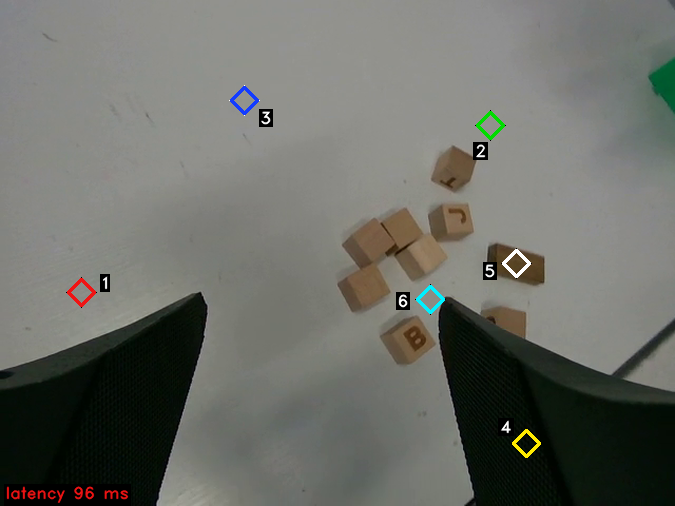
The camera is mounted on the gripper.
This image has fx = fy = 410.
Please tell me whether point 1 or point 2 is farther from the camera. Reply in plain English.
Point 2 is further.

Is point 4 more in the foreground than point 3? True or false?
true

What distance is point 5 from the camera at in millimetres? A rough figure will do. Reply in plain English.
About 416 millimeters from the camera.

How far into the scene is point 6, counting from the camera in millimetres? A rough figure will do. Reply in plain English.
That's 395 millimeters.

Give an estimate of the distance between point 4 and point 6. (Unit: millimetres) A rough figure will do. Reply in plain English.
~320 millimeters

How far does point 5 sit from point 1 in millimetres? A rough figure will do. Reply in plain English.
392 millimeters

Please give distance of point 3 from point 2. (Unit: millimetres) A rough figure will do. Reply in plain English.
Around 278 millimeters.

